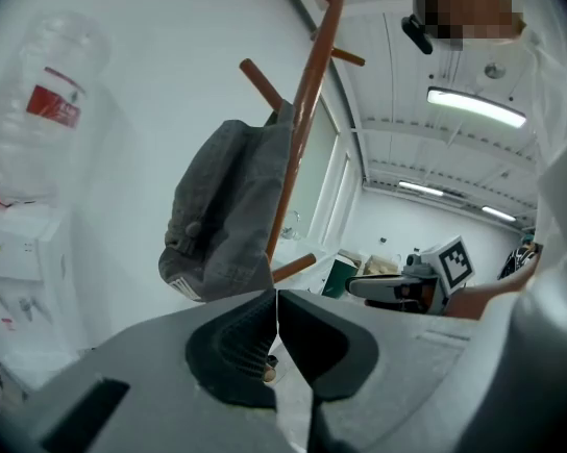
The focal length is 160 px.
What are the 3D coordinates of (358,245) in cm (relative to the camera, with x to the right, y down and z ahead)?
(217.5, 56.8, 440.2)

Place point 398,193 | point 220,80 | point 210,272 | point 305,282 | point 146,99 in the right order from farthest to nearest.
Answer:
point 398,193, point 305,282, point 220,80, point 146,99, point 210,272

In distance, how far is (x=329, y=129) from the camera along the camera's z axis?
2.07 meters

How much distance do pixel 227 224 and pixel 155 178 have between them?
626 mm

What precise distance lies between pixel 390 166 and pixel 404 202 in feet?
4.17

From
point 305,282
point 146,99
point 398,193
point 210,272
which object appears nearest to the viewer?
point 210,272

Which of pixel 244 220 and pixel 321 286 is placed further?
pixel 321 286

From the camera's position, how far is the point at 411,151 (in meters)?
2.42

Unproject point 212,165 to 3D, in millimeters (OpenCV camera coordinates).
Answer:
(-66, -56, 130)

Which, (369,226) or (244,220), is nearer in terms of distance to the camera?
(244,220)

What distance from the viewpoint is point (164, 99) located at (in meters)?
0.40

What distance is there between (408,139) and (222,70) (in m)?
3.05

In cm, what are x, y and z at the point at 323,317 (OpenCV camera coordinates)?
(1.9, 4.3, 7.0)

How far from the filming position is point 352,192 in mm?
3698

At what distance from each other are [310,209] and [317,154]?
78.3 centimetres

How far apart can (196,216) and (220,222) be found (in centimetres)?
2.4

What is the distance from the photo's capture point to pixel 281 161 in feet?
0.45

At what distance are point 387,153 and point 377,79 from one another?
6.307 feet

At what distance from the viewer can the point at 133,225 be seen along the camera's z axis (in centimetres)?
48.6

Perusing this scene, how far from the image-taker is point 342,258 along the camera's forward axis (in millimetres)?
2172

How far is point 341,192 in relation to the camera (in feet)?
10.53

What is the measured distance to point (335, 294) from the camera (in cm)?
198.0

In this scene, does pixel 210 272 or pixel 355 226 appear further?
pixel 355 226
